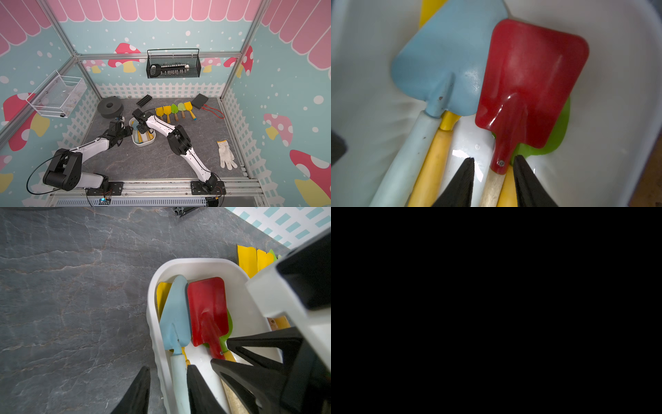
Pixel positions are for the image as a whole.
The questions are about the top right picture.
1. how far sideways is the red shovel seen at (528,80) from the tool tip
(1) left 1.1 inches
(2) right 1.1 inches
(2)
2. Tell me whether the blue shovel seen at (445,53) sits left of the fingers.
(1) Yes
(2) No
(1)
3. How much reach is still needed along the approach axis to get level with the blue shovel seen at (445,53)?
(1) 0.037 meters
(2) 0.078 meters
(1)
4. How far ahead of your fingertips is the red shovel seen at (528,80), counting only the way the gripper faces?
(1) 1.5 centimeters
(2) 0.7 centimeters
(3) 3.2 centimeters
(3)
